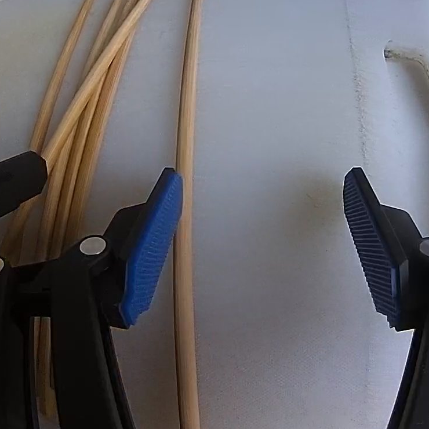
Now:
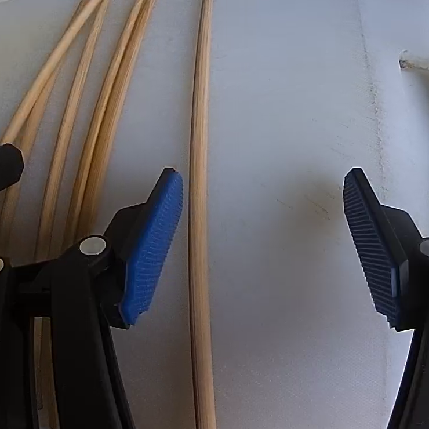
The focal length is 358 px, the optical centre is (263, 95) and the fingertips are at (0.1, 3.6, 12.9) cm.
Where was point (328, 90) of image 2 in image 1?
[315, 81]
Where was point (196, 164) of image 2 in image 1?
[183, 155]
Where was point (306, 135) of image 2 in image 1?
[295, 126]
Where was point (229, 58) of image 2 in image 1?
[218, 51]
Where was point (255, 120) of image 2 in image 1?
[244, 112]
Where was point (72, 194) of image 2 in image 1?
[63, 186]
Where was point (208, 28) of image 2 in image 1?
[198, 21]
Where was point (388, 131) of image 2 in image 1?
[374, 121]
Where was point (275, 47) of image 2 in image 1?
[263, 40]
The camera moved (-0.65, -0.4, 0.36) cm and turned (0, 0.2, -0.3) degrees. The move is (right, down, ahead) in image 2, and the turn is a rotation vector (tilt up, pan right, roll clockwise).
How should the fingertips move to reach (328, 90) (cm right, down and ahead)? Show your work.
In image 1: (315, 81)
Lens distortion: too large to triangulate
Depth by eye ≈ 15.3 cm
Right of the camera = (x − centre x) × depth / focal length = (328 − 263) × 15.3 / 358 = 2.8 cm
Down from the camera = (y − centre y) × depth / focal length = (90 − 95) × 15.3 / 358 = -0.2 cm
Offset = (right, down, depth) − fingertips = (2.8, -0.2, 15.3) − (0.1, 3.6, 12.9) = (2.7, -3.8, 2.4) cm
Between the fingers? no
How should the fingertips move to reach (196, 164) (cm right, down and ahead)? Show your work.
In image 1: (183, 155)
Lens distortion: small
With the camera's turn undone = (183, 155) rotated by (0, -0.2, 0.3) degrees = (181, 155)
Disparity in x = 181 − 196 = -15 px
Pixels from centre = 181 − 263 = -82 px
Depth = (focal length × move right − pixels from centre × move ahead) / disparity = (358 × (-0.65) − (-82) × 0.36) / (-15) = (-232.7 − (-29.52)) / (-15) = -203.18 / (-15) = 13.5 cm
Right of the camera = (x − centre x) × depth / focal length = (196 − 263) × 13.5 / 358 = -2.5 cm
Down from the camera = (y − centre y) × depth / focal length = (164 − 95) × 13.5 / 358 = 2.6 cm
Offset = (right, down, depth) − fingertips = (-2.5, 2.6, 13.5) − (0.1, 3.6, 12.9) = (-2.6, -1.0, 0.6) cm
Between the fingers? maybe
